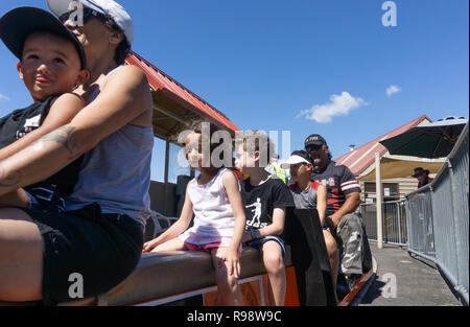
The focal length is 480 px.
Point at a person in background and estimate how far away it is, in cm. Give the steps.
Pixel: (342, 209)
Opposite edges: (316, 134), (360, 275)
Size in pixels = √((360 - 316)² + (275 - 134)²) = 148 px
True size ≈ 115.0 cm
Depth = focal length · true size / size in pixels = 480 · 115.0 / 148 = 373.0 cm
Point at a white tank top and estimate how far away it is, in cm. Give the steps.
Pixel: (116, 172)
Opposite edges: (103, 212), (120, 66)
Size in pixels = √((120 - 103)² + (212 - 66)²) = 147 px
True size ≈ 45.3 cm
Depth = focal length · true size / size in pixels = 480 · 45.3 / 147 = 147.9 cm
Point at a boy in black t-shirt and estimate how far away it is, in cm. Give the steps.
Pixel: (264, 208)
Opposite edges: (252, 133), (279, 304)
Size in pixels = √((279 - 252)² + (304 - 133)²) = 173 px
True size ≈ 91.3 cm
Depth = focal length · true size / size in pixels = 480 · 91.3 / 173 = 253.3 cm
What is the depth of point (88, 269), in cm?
133.6
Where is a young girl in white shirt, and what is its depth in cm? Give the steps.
Pixel: (209, 219)
Opposite edges: (198, 123), (224, 303)
Size in pixels = √((224 - 198)² + (303 - 123)²) = 182 px
True size ≈ 84.1 cm
Depth = focal length · true size / size in pixels = 480 · 84.1 / 182 = 221.8 cm
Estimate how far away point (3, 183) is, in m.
1.287
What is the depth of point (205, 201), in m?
2.314
